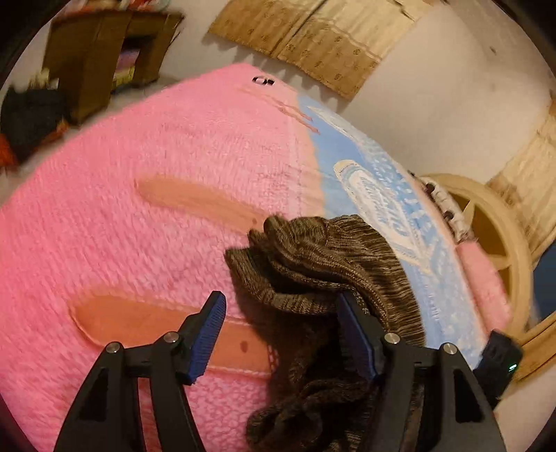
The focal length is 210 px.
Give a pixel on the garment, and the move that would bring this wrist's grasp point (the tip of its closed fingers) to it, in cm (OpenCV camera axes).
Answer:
(330, 264), offset (3.2, -1.9, 0.1)

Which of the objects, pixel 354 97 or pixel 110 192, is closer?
pixel 110 192

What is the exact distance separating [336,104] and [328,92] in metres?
0.15

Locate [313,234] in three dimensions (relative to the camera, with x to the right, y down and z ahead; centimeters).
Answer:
(2.5, -0.4, 16.0)

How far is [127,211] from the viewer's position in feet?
0.41

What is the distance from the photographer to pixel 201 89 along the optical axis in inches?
13.25

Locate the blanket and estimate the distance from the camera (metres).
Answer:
(139, 209), 0.132 metres

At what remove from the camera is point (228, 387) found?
4.00 inches

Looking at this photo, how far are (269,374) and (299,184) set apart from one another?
0.23 m

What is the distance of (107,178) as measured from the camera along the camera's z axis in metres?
0.13

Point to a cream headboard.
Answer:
[487, 236]

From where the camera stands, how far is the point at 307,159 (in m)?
0.35

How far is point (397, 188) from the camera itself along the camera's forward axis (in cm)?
68.5

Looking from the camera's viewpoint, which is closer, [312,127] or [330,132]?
[312,127]

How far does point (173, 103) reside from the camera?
250 mm

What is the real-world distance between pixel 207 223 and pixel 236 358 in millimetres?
102

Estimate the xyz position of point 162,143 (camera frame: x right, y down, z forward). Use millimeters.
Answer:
(-125, -103, 185)

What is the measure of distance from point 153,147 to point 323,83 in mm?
1999

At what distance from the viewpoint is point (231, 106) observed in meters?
0.34

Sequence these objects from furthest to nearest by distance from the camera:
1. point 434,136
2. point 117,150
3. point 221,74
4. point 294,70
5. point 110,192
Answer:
point 434,136 > point 294,70 > point 221,74 > point 117,150 > point 110,192
